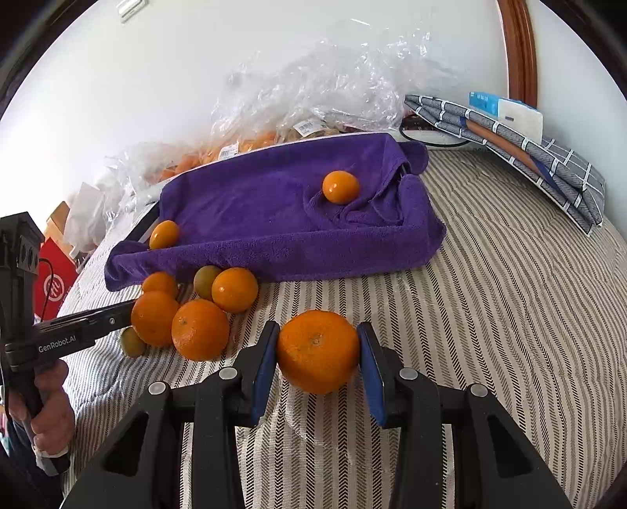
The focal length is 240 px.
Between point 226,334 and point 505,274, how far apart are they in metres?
0.198

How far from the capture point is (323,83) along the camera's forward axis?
0.332 meters

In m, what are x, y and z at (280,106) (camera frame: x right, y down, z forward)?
(-0.070, -0.297, 0.376)

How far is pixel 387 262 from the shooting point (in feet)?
0.492

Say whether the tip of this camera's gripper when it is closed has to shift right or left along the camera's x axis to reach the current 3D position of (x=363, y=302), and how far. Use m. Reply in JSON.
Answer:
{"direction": "right", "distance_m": 0.028}

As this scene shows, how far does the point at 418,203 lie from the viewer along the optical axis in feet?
0.515

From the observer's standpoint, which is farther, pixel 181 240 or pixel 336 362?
pixel 181 240

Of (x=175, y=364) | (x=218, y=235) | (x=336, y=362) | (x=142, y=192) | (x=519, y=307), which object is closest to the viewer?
(x=336, y=362)

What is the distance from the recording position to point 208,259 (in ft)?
0.572

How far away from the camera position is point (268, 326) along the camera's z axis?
111 millimetres

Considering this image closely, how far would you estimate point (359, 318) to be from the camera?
143mm

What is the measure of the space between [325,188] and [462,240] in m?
0.130

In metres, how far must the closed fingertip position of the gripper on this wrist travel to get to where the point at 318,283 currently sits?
0.048

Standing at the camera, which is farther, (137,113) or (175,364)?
(137,113)

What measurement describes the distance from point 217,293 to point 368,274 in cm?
10.5

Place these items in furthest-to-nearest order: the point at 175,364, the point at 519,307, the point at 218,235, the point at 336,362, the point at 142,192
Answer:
the point at 142,192, the point at 218,235, the point at 175,364, the point at 519,307, the point at 336,362

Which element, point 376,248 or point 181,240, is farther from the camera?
point 181,240

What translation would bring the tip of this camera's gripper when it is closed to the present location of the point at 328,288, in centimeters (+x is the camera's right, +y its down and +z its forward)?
(0.6, -2.1, 3.7)

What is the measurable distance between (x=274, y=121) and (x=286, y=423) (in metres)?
0.456

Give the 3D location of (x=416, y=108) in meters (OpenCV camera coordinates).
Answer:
(0.151, -0.242, 0.290)

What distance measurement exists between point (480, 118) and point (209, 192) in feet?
1.273

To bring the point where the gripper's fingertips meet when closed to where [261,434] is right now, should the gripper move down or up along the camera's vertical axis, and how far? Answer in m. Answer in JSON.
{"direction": "down", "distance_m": 0.054}

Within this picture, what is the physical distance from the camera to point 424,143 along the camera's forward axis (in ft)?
0.888

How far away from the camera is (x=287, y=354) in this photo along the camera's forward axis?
100 mm

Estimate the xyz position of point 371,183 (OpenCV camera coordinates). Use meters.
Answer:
(0.055, -0.085, 0.235)

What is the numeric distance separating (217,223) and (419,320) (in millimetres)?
227

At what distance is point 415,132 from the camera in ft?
0.947
